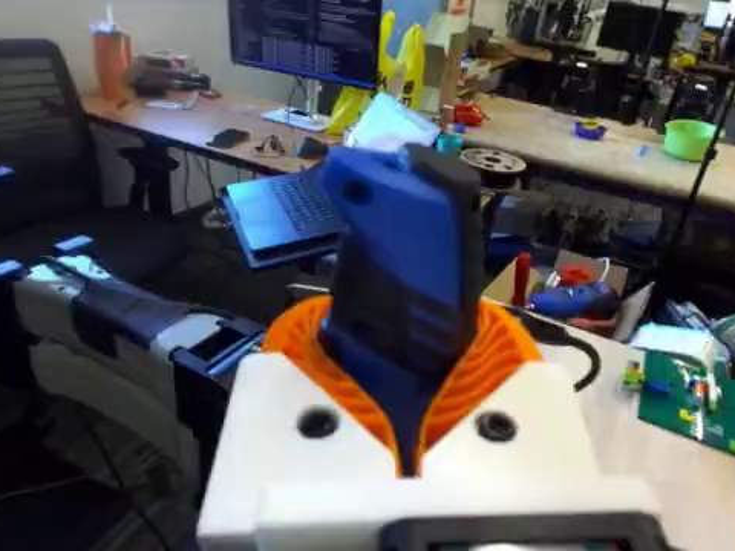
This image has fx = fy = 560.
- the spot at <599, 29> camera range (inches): 183.1
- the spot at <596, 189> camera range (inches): 78.7
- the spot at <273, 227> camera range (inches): 42.0
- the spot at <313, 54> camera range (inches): 75.6
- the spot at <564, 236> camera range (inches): 109.1
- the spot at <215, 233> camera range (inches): 117.1
